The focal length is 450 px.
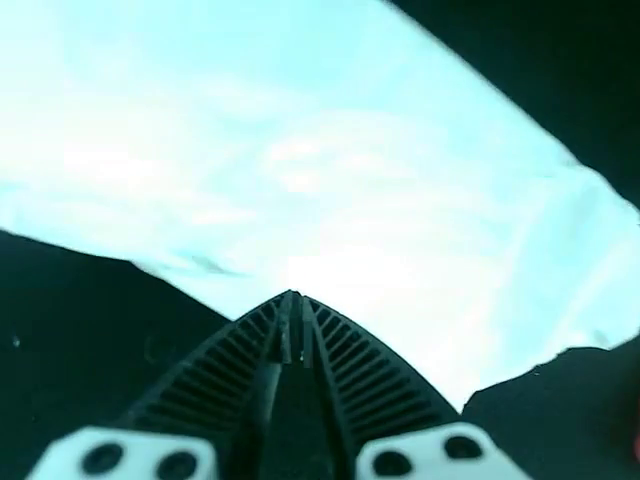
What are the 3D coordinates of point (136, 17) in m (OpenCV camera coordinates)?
(-0.060, -0.073, 0.154)

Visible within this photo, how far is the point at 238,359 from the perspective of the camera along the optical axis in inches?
4.00

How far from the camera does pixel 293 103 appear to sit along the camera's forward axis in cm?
16.4

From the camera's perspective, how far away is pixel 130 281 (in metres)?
0.194

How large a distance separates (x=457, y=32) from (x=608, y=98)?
60 mm

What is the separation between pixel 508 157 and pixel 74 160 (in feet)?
0.533

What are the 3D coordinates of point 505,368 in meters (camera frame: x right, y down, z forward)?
(0.086, 0.061, 0.207)

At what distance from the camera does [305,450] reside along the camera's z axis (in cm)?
22.8

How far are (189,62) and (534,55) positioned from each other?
0.120 meters

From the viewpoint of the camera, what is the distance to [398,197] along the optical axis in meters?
0.177

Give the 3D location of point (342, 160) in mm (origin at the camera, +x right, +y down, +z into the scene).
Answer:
(10, -27, 171)

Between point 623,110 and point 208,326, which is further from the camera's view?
point 208,326

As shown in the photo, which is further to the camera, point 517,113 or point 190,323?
point 190,323

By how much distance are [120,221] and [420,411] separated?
139 millimetres

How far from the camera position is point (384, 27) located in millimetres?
155

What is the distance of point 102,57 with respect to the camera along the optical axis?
0.521 feet

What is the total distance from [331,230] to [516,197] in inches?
2.85

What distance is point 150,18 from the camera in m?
0.154

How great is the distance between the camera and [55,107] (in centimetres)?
16.5

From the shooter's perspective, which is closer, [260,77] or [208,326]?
[260,77]

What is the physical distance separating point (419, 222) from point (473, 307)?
0.047 metres
